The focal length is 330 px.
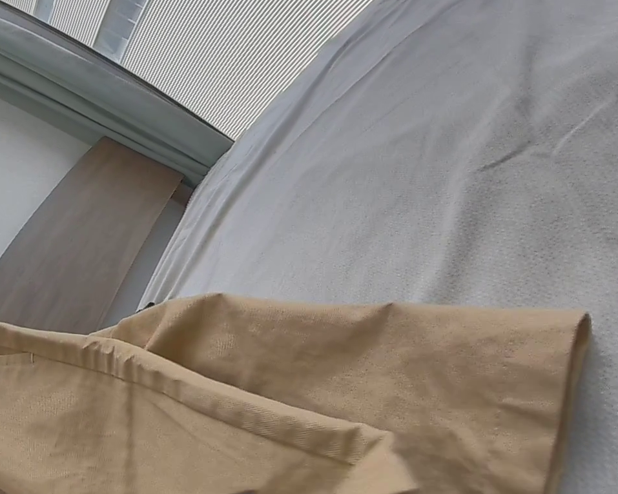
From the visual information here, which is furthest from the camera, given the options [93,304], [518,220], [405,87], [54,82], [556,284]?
[54,82]

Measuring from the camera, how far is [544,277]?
11.0cm

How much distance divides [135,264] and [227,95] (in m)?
0.71

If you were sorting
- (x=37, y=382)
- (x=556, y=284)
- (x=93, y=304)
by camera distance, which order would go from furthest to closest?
(x=93, y=304) > (x=37, y=382) > (x=556, y=284)

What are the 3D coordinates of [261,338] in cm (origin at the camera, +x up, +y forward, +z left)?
(-4.6, 16.4, 2.4)

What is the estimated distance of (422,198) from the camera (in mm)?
194

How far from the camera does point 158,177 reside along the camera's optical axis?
4.309 feet

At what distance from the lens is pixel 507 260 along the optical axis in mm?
127

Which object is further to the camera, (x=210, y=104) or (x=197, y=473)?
(x=210, y=104)

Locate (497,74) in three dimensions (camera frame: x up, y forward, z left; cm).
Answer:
(11.8, 19.9, -12.3)

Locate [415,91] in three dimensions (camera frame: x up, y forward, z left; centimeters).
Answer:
(13.7, 28.0, -9.1)

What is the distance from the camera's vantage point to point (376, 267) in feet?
0.64

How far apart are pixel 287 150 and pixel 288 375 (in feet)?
1.34

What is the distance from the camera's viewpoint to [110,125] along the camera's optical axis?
119.3 centimetres

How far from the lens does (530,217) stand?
128mm

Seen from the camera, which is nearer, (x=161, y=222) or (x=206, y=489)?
(x=206, y=489)

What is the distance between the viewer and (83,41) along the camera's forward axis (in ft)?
3.59

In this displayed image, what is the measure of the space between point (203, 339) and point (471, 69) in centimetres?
26.5

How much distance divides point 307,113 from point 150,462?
1.718ft

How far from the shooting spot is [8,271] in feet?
2.63

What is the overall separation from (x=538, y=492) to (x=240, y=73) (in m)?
1.34

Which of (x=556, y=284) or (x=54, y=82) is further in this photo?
(x=54, y=82)

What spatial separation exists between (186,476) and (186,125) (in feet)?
4.31
